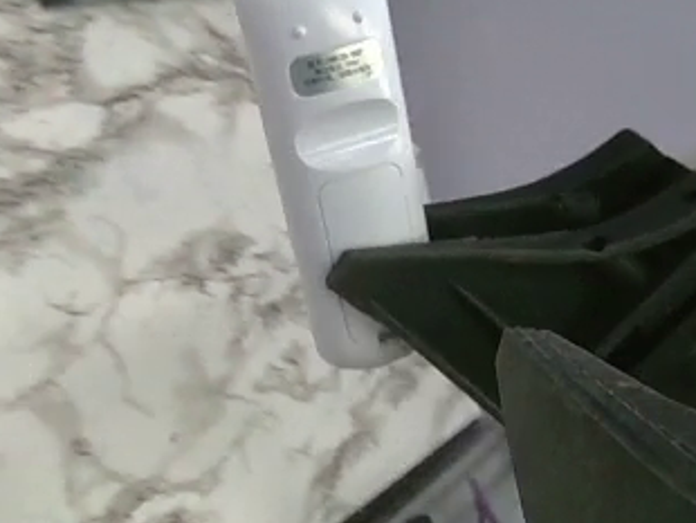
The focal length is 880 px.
Looking at this photo, what's the depth of the point at <266, 456>?
Answer: 56.8 cm.
The point at <414, 445> is how far from the point at <81, 515>?
Answer: 35.8 cm.
Find the distance between the point at <279, 225> and the point at <70, 102>.
Answer: 19.6 cm.
Judging from the image, how far is the point at <66, 288> from the point at <266, 456>?
Answer: 18.8 cm.
Estimate the camera's range to the point at <414, 445>.
Answer: 73.7 cm.
Quick one: the point at <279, 225> nearer the lens than the point at <70, 102>? (yes/no)
Answer: No.
